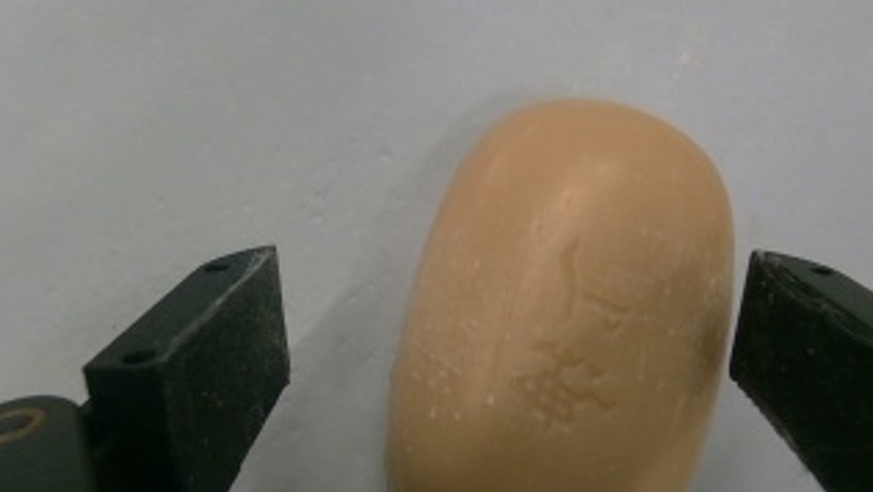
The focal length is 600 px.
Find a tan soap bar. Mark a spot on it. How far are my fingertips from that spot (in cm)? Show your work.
Where the fingertips would meet: at (499, 272), depth ~ 10.8 cm
Tan soap bar: at (556, 377), depth ~ 10.1 cm
Forward = object depth - fingertip depth = 10.1 - 10.8 = -0.7 cm
Right of the fingertips ~ 0.9 cm
Down from the fingertips ~ 1.8 cm
Total distance = sqrt(forward**2 + right**2 + down**2) = sqrt((-0.7)**2 + 0.9**2 + 1.8**2) = 2.1 cm
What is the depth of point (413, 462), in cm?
10.5
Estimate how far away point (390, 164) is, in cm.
13.1
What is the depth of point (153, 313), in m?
0.08
